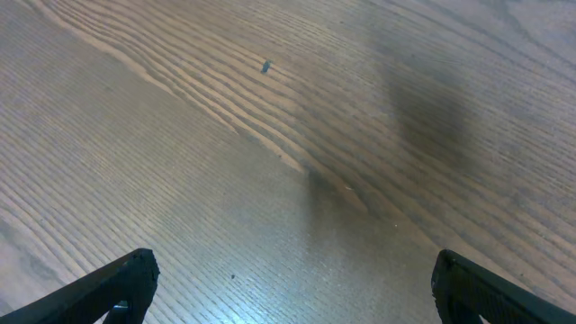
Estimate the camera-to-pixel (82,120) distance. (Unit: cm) ~29.5 cm
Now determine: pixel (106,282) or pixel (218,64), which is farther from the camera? pixel (218,64)
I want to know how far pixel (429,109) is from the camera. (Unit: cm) ~26.3 cm
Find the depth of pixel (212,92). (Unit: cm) ~29.0 cm
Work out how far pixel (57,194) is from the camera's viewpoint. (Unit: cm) ~27.3 cm
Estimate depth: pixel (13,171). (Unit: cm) ~28.5 cm
